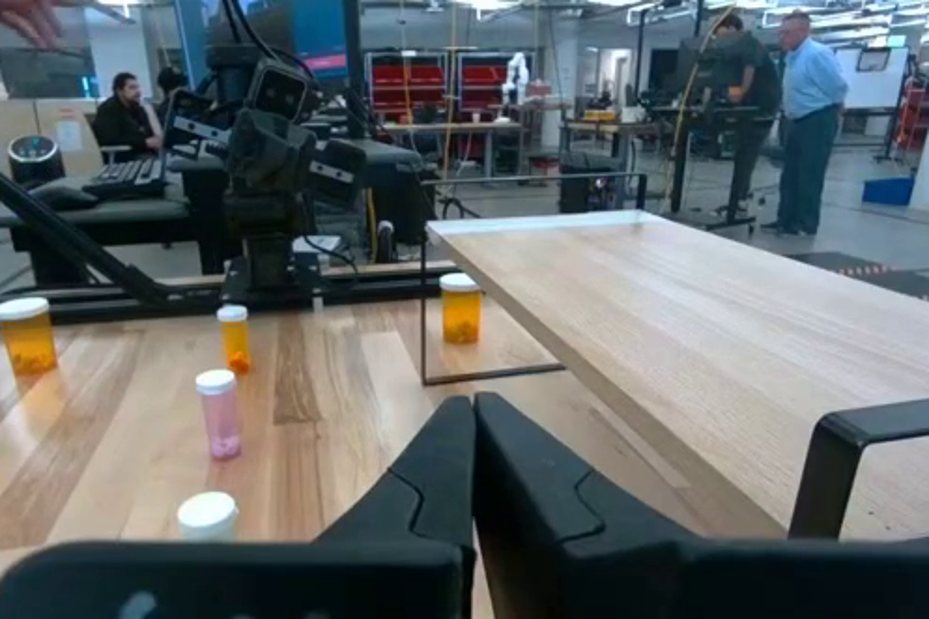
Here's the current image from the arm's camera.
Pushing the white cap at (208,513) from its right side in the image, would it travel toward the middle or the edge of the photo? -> the edge
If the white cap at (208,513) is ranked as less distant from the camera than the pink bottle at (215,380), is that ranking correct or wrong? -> correct
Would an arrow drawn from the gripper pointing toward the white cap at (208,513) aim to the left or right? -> left
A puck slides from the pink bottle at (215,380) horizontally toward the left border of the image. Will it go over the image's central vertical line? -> no
